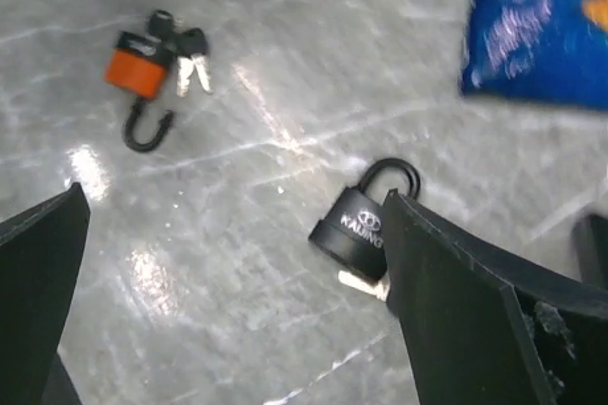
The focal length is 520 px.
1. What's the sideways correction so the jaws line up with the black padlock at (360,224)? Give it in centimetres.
right by 8.0
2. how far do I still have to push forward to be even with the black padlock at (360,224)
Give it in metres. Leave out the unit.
0.105
